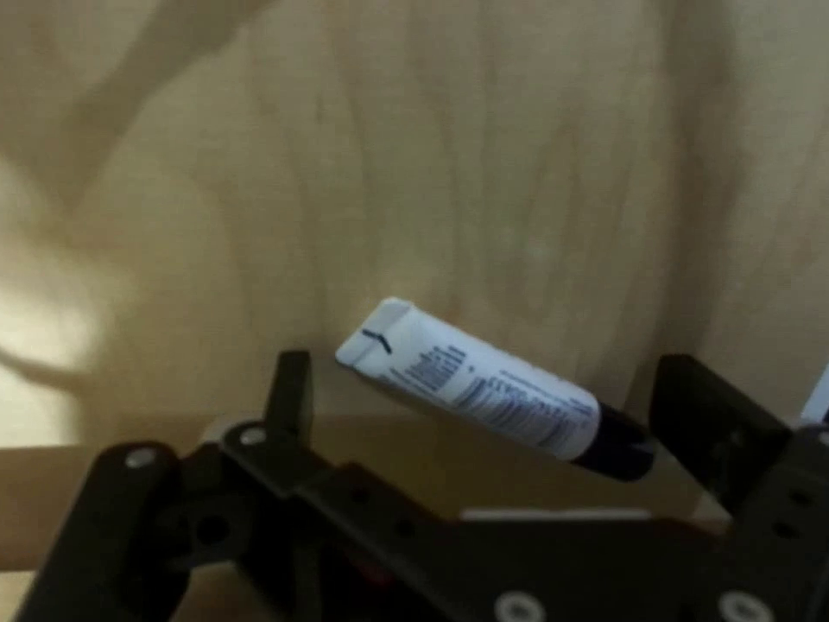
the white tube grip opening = 1.7 cm
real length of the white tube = 6.2 cm
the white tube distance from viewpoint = 14.2 cm
